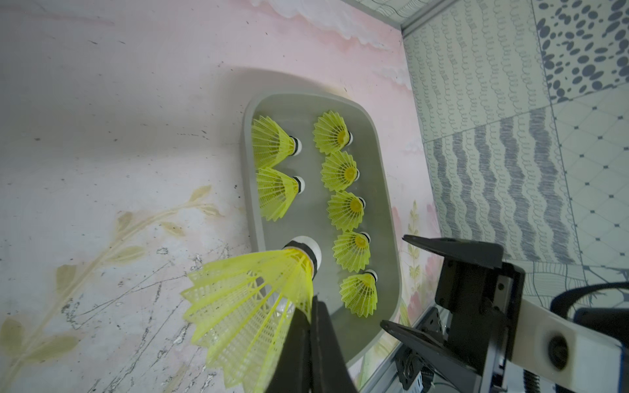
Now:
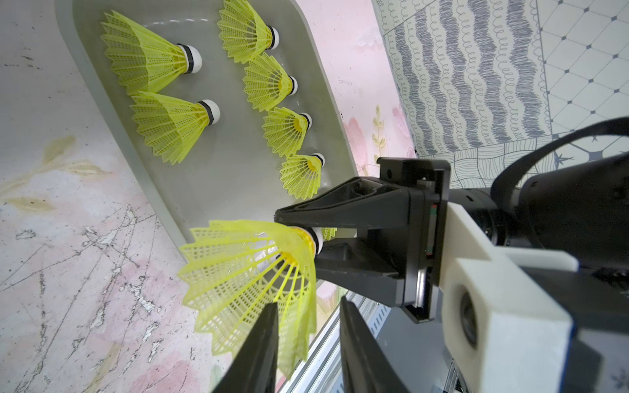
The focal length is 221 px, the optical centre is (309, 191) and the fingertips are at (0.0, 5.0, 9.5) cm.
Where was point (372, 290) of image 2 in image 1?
[457, 378]
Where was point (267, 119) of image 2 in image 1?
[334, 197]
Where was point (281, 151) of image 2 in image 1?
[338, 225]
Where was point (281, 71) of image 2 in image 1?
[351, 164]
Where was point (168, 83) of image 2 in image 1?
[279, 161]
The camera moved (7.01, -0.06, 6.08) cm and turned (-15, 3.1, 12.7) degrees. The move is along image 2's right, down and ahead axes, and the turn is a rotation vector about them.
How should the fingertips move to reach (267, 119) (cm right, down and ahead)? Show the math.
Match in image 1: (334, 197)
Lens distortion: small
Without the rotation = (334, 197) rotated by (15, -3.1, -12.7) degrees = (317, 134)
Disparity in x = 317 − 267 = 50 px
Pixels from centre = 317 − 309 = 8 px
Depth = (focal length × move right − pixels from centre × move ahead) ÷ disparity = (221 × 7.01 − 8 × 6.08) ÷ 50 = (1549.21 − 48.64) ÷ 50 = 1500.57 ÷ 50 = 30.0 cm
Right of the camera ≈ -5.7 cm
Down from the camera ≈ -9.1 cm
From the fingertips = (right, down, depth) − fingertips = (-5.7, -9.1, 30.0) − (0.0, 5.0, 9.5) = (-5.7, -14.1, 20.5) cm
Is that point where the fingertips would close? no
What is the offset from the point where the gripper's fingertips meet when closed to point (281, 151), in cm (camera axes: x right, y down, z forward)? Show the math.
Match in image 1: (338, 225)
Lens distortion: small
Without the rotation = (338, 225) rotated by (15, -3.1, -12.7) degrees = (326, 161)
Disparity in x = 326 − 281 = 45 px
Pixels from centre = 326 − 309 = 17 px
Depth = (focal length × move right − pixels from centre × move ahead) ÷ disparity = (221 × 7.01 − 17 × 6.08) ÷ 45 = (1549.21 − 103.36) ÷ 45 = 1445.85 ÷ 45 = 32.1 cm
Right of the camera ≈ -4.2 cm
Down from the camera ≈ -5.4 cm
From the fingertips = (right, down, depth) − fingertips = (-4.2, -5.4, 32.1) − (0.0, 5.0, 9.5) = (-4.2, -10.4, 22.6) cm
Is that point where the fingertips would close? no
